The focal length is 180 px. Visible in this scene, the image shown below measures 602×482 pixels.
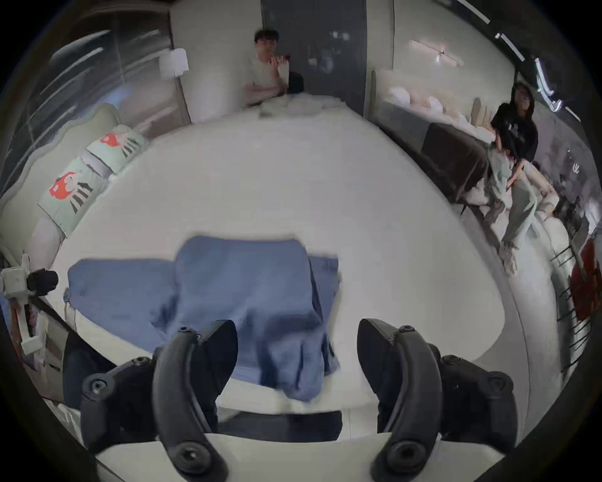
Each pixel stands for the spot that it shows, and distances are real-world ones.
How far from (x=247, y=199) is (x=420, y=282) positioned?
32.1cm

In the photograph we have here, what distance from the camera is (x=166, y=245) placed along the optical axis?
0.850 feet

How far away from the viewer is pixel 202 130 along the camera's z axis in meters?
0.76

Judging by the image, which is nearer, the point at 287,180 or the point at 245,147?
the point at 287,180

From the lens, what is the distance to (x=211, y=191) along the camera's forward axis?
34.5 cm

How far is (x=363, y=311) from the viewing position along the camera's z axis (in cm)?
19.6

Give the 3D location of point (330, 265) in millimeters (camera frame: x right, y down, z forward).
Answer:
(37, 29, 223)

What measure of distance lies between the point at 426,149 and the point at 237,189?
1670mm

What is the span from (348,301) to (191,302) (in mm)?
194

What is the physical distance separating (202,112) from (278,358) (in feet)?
10.44

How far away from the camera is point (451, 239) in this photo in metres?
0.26

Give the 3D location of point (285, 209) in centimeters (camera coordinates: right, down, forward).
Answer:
(-2.7, -5.5, 29.9)

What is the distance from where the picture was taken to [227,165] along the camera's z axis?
0.42 metres

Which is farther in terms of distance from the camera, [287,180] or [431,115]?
[431,115]

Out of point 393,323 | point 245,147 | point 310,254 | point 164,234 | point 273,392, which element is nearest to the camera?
point 273,392

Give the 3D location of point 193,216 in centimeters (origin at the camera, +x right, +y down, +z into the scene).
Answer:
(-20.6, -4.9, 30.1)

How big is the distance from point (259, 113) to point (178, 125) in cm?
216.5

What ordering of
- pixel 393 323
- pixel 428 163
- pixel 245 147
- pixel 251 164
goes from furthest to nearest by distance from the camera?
pixel 428 163, pixel 245 147, pixel 251 164, pixel 393 323

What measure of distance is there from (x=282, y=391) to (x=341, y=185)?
34.6cm

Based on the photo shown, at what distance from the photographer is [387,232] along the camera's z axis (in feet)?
0.88

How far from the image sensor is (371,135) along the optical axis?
54.2 cm

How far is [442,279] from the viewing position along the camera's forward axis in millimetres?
211

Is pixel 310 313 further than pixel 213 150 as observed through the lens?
No
